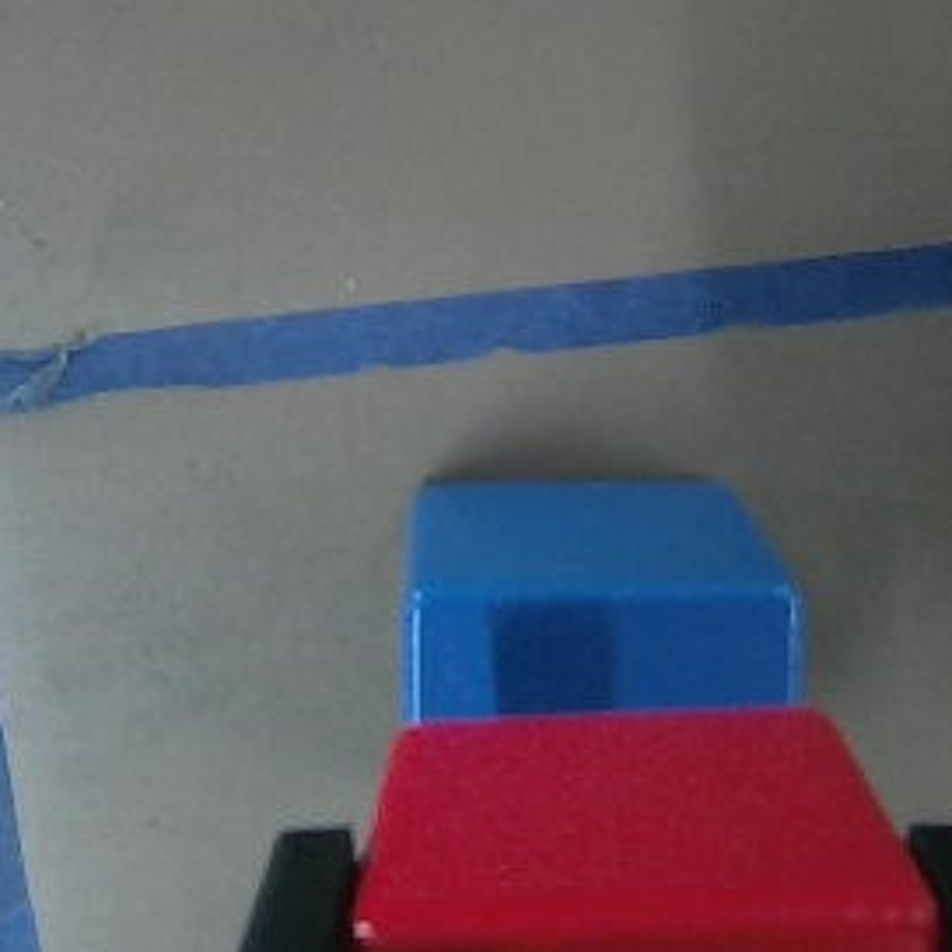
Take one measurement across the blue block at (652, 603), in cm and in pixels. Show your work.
Physical size ≈ 4.8 cm
Edge pixels: (404, 603), (799, 603)
Size in the image = 799 - 404 = 395 px
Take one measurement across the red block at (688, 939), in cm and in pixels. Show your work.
Physical size ≈ 4.8 cm
Edge pixels: (358, 939), (936, 939)
Size in the image = 936 - 358 = 578 px
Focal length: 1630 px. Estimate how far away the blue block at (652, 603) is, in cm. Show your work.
Distance = focal length * physical size / size in the image = 1630 * 4.8 / 395 = 19.8 cm
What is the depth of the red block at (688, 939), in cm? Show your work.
Distance = focal length * physical size / size in the image = 1630 * 4.8 / 578 = 13.5 cm
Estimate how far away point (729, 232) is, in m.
0.24
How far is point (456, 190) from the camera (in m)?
0.24
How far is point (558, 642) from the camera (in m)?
0.20
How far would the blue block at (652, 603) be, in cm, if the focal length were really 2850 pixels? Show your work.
Distance = focal length * physical size / size in the image = 2850 * 4.8 / 395 = 34.6 cm
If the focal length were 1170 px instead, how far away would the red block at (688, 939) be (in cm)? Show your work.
Distance = focal length * physical size / size in the image = 1170 * 4.8 / 578 = 9.7 cm
